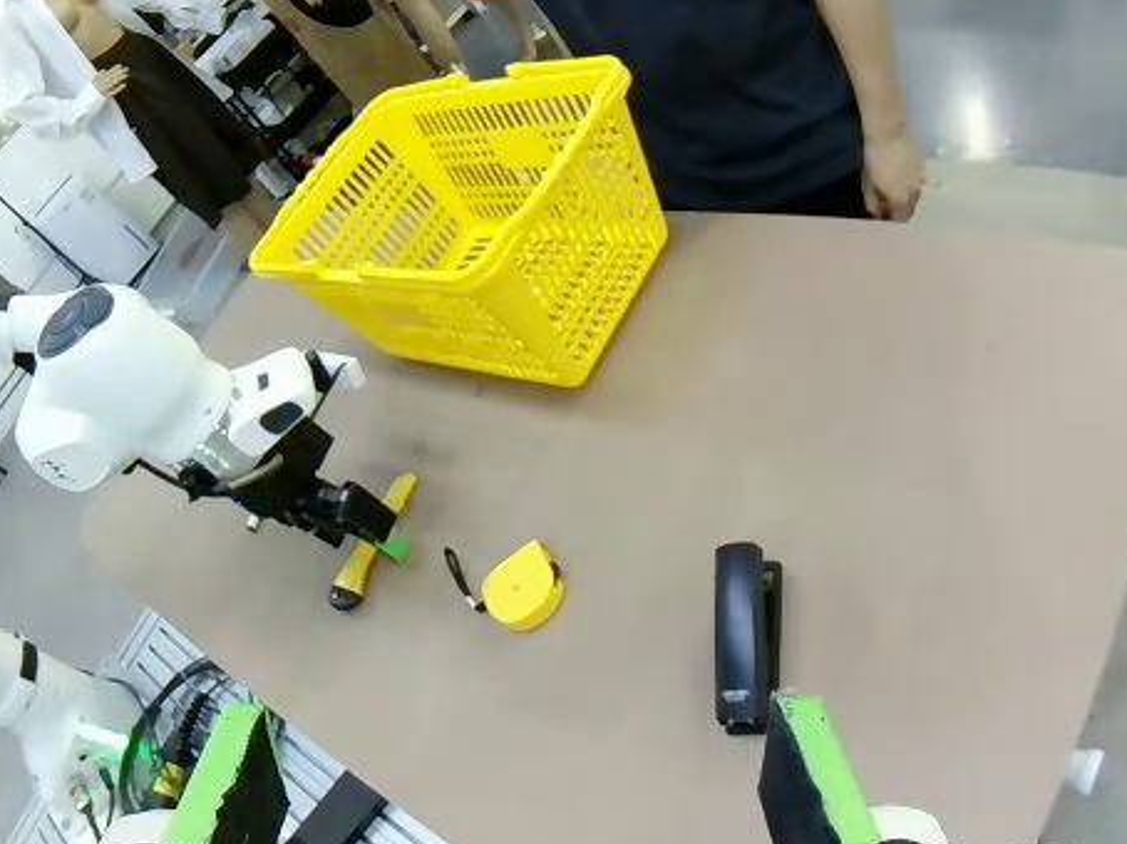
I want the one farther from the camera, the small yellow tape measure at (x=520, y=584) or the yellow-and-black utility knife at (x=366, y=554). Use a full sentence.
Between the yellow-and-black utility knife at (x=366, y=554) and the small yellow tape measure at (x=520, y=584), the one that lies farther from the camera is the yellow-and-black utility knife.
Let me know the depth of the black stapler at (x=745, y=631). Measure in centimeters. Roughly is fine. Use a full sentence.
Looking through the camera, the black stapler at (x=745, y=631) is about 52cm away.
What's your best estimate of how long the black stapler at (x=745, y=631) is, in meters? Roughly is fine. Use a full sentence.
The longest visible dimension of the black stapler at (x=745, y=631) is 0.12m.
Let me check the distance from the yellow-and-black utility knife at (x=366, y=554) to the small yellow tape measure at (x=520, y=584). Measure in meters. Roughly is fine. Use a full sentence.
The vector from the yellow-and-black utility knife at (x=366, y=554) to the small yellow tape measure at (x=520, y=584) has a length of 0.18m.
